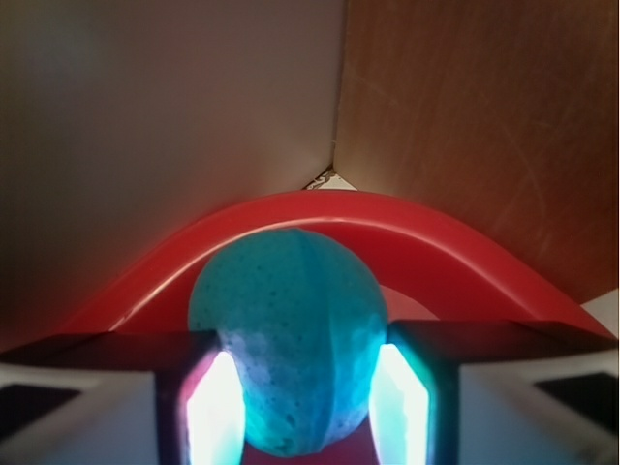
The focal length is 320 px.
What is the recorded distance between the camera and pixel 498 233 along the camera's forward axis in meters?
0.07

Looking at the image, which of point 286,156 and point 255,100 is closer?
point 255,100

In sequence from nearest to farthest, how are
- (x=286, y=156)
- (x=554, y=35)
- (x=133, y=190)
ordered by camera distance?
(x=554, y=35)
(x=133, y=190)
(x=286, y=156)

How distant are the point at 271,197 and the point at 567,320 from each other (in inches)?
2.80

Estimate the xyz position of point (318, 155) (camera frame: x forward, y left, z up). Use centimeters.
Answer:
(9.9, -0.7, 2.5)

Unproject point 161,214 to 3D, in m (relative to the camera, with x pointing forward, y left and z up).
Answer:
(0.070, 0.029, 0.005)

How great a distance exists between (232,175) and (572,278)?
0.263 feet

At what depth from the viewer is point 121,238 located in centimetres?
6.6

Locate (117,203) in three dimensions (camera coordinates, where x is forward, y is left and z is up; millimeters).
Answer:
(60, 34, 6)

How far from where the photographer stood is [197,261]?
2.87 inches

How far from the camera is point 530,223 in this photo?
0.213 ft

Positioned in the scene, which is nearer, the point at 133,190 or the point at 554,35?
the point at 554,35

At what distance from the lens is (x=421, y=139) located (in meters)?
0.07

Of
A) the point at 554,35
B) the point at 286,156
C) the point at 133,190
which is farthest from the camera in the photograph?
the point at 286,156

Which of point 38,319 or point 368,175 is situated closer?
point 38,319

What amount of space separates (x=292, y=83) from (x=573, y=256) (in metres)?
0.07

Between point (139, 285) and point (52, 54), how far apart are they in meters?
0.05

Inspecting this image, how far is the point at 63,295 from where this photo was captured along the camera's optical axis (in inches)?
2.52

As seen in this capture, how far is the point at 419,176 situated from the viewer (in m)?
0.08

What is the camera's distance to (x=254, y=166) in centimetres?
8.1

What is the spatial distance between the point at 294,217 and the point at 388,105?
34 millimetres

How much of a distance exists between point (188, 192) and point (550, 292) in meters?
0.08

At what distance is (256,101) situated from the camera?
0.07 meters
